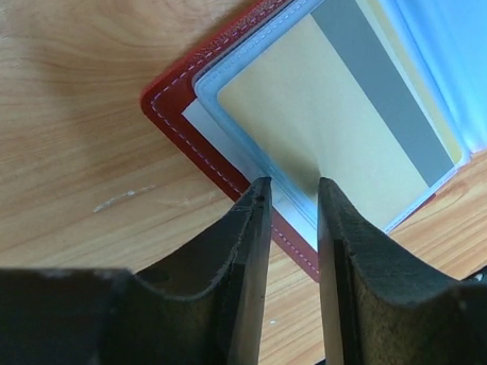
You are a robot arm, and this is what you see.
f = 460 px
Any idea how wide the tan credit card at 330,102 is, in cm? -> 5.3 centimeters
